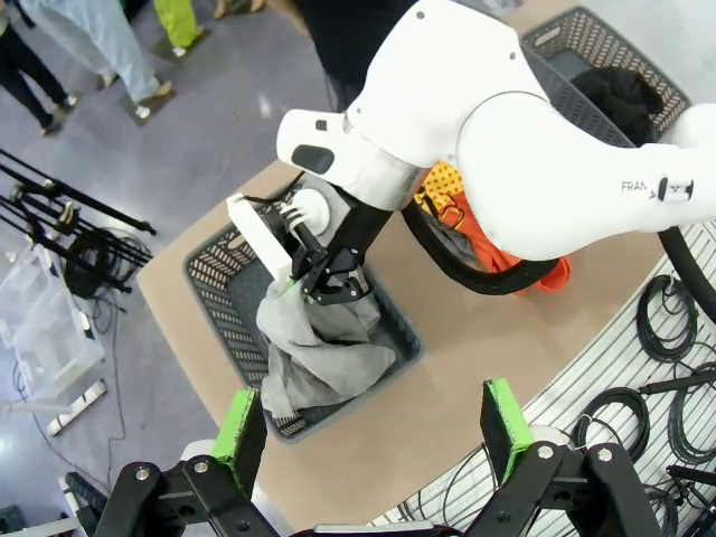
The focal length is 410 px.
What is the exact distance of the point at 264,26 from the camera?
6.671 ft

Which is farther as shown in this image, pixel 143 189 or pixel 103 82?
pixel 103 82

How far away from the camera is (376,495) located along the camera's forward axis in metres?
0.55

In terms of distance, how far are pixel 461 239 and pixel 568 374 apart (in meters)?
0.36

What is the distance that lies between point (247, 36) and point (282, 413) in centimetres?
222.6

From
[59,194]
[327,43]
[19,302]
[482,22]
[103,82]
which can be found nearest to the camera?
[482,22]

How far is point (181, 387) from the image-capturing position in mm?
1540

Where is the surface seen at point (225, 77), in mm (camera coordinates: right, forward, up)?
(-708, 1953, 1035)

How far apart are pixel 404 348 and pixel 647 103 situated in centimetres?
62.3

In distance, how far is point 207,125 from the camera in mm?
1873

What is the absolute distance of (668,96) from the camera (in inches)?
21.75

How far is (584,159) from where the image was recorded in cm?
21.7

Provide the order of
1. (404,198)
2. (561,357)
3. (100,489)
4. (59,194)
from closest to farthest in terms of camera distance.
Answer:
(404,198)
(561,357)
(59,194)
(100,489)

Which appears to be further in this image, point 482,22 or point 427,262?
point 427,262

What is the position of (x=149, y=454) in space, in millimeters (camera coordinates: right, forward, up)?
(-904, 1483, -810)

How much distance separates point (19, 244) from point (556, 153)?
109.72 inches

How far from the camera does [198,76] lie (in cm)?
198.9

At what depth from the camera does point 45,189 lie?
104.0 cm

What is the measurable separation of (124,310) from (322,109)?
51.96 inches

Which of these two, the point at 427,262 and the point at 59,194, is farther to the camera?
the point at 59,194

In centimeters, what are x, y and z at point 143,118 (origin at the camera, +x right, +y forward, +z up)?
(-120.0, 196.6, 85.3)

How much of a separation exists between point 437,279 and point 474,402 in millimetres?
199

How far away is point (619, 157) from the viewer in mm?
215
